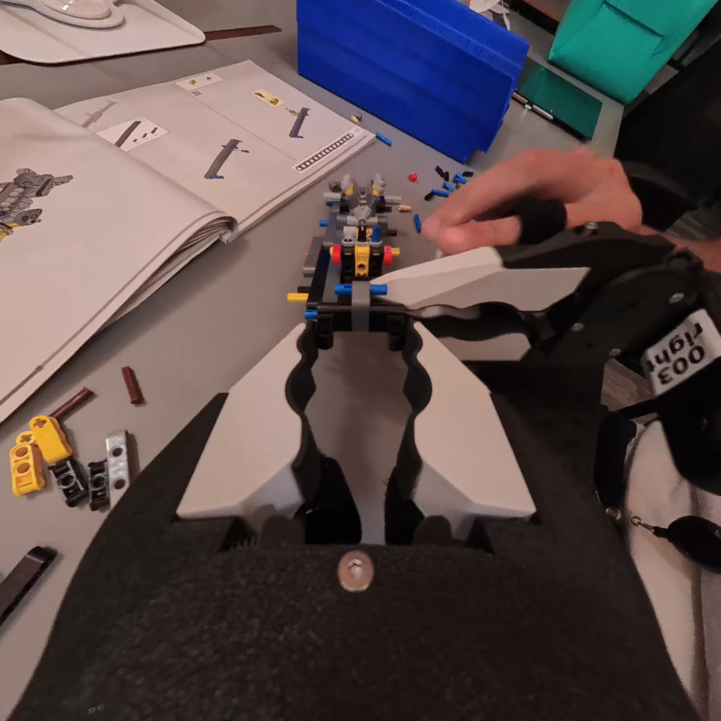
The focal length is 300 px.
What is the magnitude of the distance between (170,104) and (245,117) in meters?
0.071

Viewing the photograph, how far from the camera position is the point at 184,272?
22.2cm

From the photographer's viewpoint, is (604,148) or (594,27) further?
(594,27)

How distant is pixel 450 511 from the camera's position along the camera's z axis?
6.5 centimetres

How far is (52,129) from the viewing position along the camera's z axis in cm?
23.3

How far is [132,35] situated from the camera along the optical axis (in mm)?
347

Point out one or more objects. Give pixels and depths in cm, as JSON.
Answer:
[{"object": "open instruction booklet", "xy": [156, 175], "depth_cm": 23.3}, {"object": "black beam", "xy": [23, 573], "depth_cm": 12.4}, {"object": "blue bin", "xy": [409, 70], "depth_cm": 36.8}, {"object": "partly built lego assembly", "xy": [359, 265], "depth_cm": 16.3}]

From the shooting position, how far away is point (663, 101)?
94.0cm

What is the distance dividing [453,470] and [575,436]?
0.674 feet

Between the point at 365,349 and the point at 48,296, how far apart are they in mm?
198

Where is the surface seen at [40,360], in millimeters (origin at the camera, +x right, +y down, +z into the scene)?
(-170, 0, 161)

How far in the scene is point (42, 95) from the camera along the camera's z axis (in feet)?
0.873

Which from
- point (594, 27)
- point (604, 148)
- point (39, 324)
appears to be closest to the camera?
point (39, 324)

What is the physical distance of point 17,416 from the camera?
15.4 cm

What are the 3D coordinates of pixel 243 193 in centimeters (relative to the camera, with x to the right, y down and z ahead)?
(-10.5, -15.0, 27.1)

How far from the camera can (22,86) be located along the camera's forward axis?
0.265 metres

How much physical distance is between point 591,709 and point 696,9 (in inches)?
56.28

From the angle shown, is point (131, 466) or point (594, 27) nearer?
point (131, 466)
